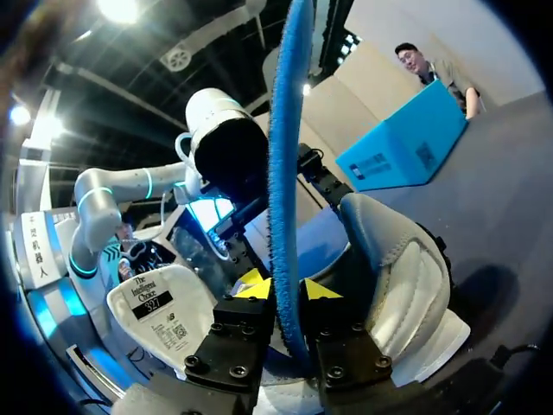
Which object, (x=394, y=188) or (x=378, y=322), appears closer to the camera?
(x=378, y=322)

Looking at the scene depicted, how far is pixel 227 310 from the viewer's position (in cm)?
7.2

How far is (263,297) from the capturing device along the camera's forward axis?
3.48 inches

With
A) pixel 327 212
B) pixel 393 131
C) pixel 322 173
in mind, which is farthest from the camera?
pixel 327 212

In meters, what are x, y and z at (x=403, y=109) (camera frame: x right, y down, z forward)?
(0.217, -0.196, 0.255)

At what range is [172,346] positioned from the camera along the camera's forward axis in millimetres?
80

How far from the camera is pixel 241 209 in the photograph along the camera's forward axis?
18.2 centimetres

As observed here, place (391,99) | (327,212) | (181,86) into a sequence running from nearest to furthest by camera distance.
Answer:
(327,212) → (391,99) → (181,86)

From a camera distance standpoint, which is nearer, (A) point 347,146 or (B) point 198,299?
(B) point 198,299

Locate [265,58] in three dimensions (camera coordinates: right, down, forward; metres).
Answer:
(-0.586, -3.889, 3.336)

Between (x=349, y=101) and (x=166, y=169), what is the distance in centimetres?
238.0

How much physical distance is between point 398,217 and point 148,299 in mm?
169

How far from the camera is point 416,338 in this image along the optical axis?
0.06m

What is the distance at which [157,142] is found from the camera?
3444 mm

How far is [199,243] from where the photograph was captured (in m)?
2.33

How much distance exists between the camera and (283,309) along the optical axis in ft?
0.22

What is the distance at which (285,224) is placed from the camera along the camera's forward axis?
65mm

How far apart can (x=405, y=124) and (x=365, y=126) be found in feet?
7.18

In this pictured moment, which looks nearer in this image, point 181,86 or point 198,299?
point 198,299

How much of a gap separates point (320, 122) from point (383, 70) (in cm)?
111.9

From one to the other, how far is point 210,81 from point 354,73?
3.23 meters

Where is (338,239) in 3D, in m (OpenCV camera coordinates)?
(0.113, 0.060, 0.402)

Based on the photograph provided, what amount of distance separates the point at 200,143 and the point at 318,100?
2.49 m
